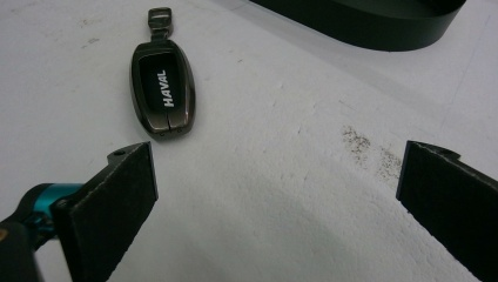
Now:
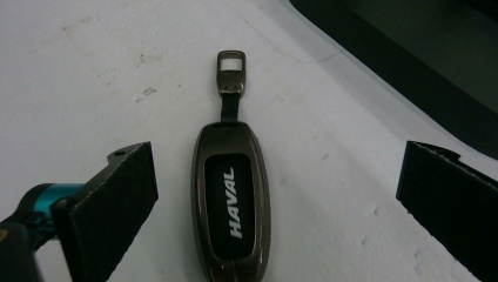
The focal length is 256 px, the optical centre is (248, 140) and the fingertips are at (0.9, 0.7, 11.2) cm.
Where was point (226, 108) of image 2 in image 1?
[155, 35]
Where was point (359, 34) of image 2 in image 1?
out of view
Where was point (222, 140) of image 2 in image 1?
[152, 48]
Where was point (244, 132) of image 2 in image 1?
[170, 42]
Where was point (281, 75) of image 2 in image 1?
[201, 20]
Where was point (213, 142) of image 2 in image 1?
[144, 50]
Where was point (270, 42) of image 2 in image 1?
[192, 3]
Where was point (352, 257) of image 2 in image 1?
[266, 113]
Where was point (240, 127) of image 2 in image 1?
[167, 41]
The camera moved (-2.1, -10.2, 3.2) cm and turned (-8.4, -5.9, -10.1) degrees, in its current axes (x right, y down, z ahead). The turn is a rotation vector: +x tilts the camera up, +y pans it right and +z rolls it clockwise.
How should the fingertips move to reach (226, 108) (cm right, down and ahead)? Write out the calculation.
Match in image 1: (155, 35)
Lens distortion: small
Without the rotation = (155, 35) rotated by (8.4, 5.9, 10.1) degrees = (202, -22)
Parallax in y = -22 - 108 = -130 px
Pixels from centre = -22 - 140 = -162 px
Depth = (focal length · move down - pixels from centre · move ahead) / parallax = (256 · (-10.2) - (-162) · 3.2) / (-130) = (-2611.2 - (-518.4)) / (-130) = -2092.8 / (-130) = 16.1 cm
Right of the camera = (x - centre x) · depth / focal length = (226 - 248) · 16.1 / 256 = -1.4 cm
Down from the camera = (y - centre y) · depth / focal length = (108 - 140) · 16.1 / 256 = -2.0 cm
From the fingertips = (right, down, depth) - fingertips = (-1.4, -2.0, 16.1) - (0.9, 0.7, 11.2) = (-2.3, -2.7, 4.9) cm
Would closing now pinch that exact spot? no
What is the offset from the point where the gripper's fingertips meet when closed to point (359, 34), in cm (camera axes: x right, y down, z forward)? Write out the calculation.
Match in image 1: out of view, so can't triangulate
Depth ≈ 18.5 cm
Right of the camera = (x - centre x) · depth / focal length = (359 - 248) · 18.5 / 256 = 8.0 cm
Down from the camera = (y - centre y) · depth / focal length = (34 - 140) · 18.5 / 256 = -7.7 cm
From the fingertips = (right, down, depth) - fingertips = (8.0, -7.7, 18.5) - (0.9, 0.7, 11.2) = (7.1, -8.4, 7.3) cm
Would closing now pinch that exact spot? no
